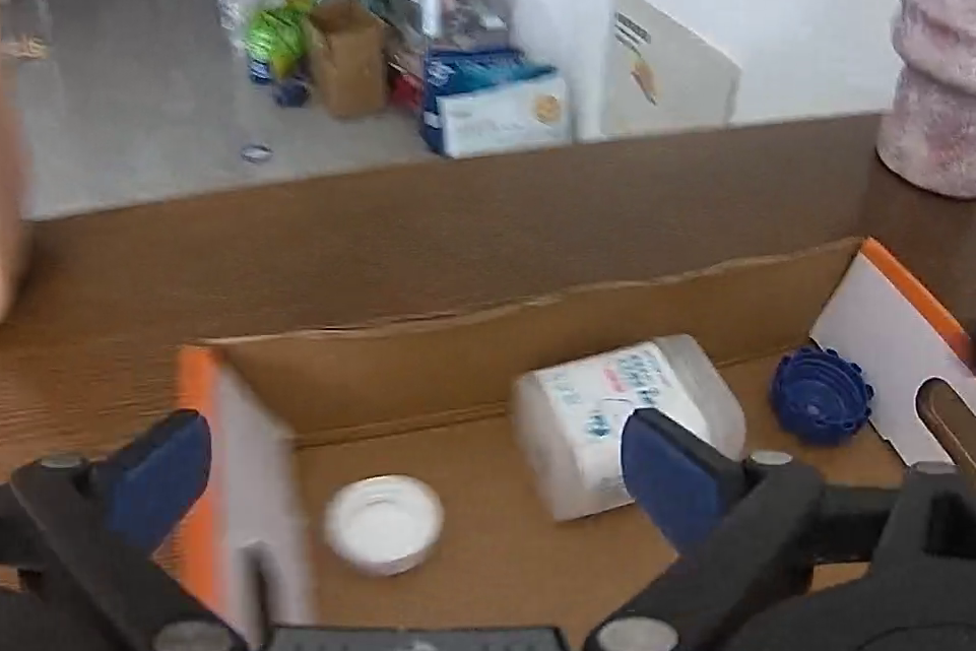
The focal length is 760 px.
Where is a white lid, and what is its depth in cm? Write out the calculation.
Pixel: (382, 524)
Endpoints: (322, 525), (443, 525)
Apparent size = 443 − 322 = 121 px
Actual size ≈ 4.6 cm
Distance = focal length × actual size / apparent size = 760 × 4.6 / 121 = 28.9 cm
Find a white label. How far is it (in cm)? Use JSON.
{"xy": [596, 398], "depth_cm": 29.1}
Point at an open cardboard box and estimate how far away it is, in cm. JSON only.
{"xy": [525, 342], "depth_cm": 31.5}
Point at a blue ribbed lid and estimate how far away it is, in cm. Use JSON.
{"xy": [819, 392], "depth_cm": 31.6}
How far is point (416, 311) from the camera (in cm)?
40.1
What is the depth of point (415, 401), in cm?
32.1
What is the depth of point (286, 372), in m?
0.300
